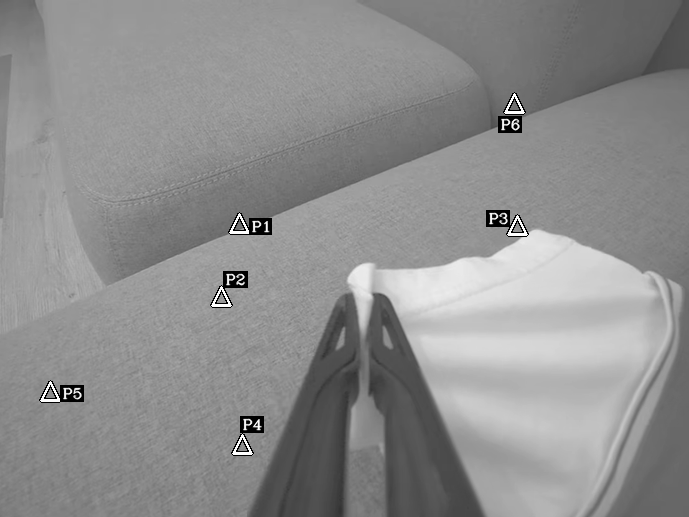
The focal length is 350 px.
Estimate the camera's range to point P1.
Around 382 mm.
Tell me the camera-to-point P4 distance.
Around 156 mm.
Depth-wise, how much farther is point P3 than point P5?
Around 48 mm.
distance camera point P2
Around 219 mm.
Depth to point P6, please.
Around 537 mm.
